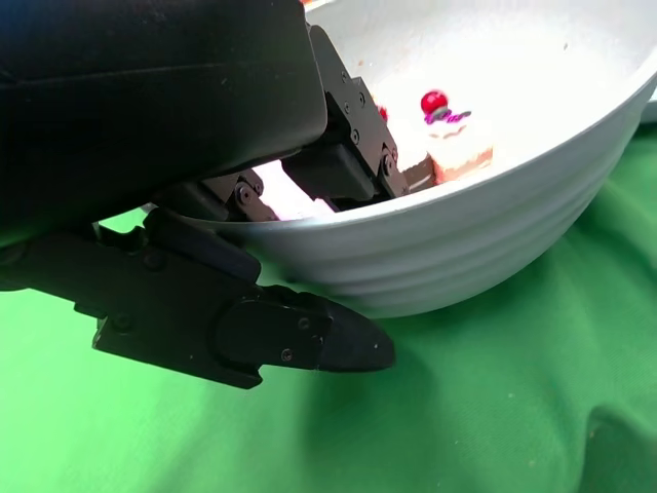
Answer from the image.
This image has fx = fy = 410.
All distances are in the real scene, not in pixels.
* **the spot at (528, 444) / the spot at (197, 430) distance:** 13.2 cm.
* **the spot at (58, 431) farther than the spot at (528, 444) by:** 6.7 cm.
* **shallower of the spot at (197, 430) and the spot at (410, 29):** The spot at (197, 430).
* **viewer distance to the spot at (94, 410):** 19.9 cm.
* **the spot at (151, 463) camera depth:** 17.1 cm.
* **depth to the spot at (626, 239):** 16.5 cm.
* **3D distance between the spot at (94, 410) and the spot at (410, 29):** 27.3 cm.
